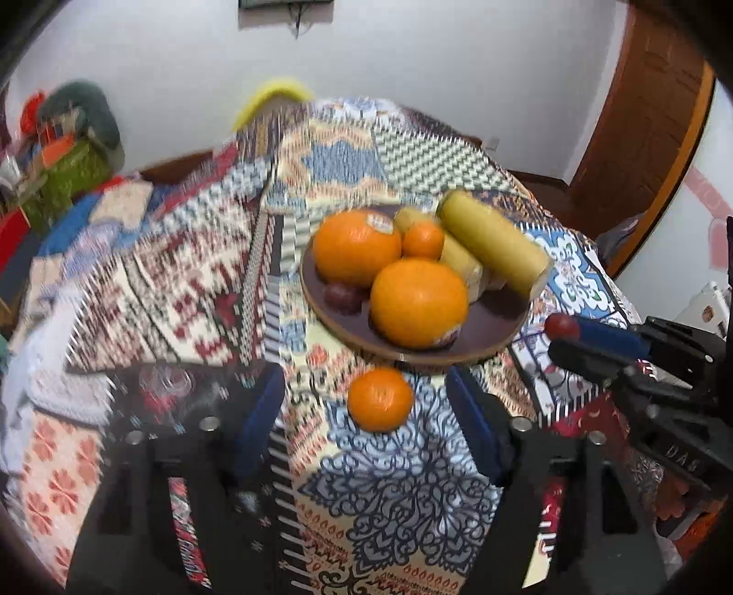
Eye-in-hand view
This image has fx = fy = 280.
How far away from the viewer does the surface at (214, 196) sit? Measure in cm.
33.4
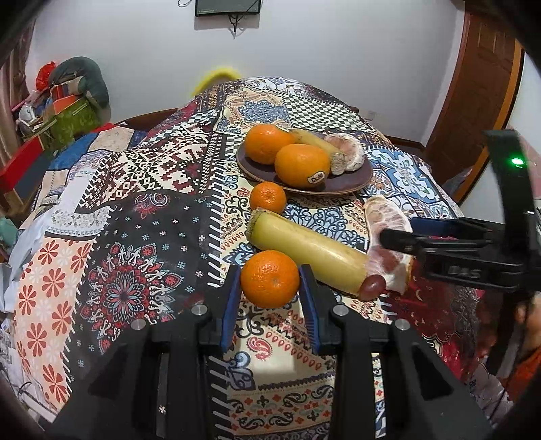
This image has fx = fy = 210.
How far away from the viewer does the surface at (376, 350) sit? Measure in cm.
6.2
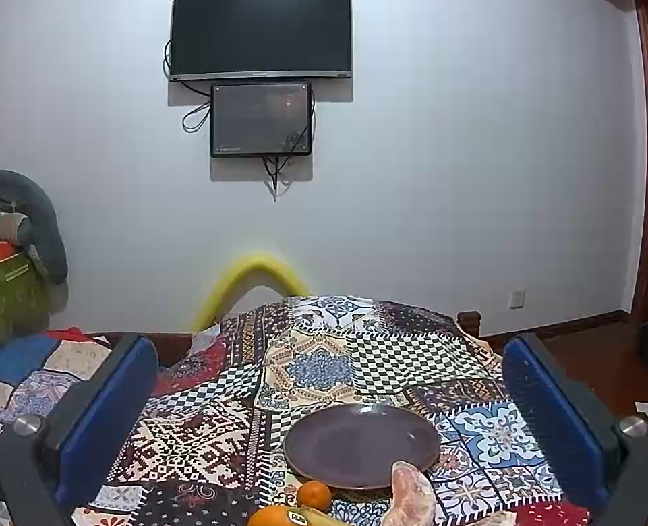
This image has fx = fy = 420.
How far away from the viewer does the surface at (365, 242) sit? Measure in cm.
175.8
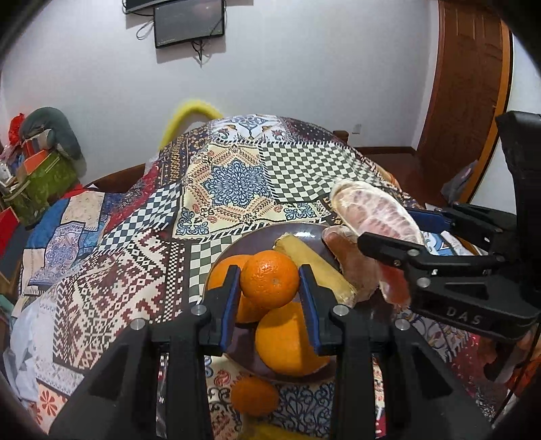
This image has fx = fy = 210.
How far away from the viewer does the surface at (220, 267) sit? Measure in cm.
17.5
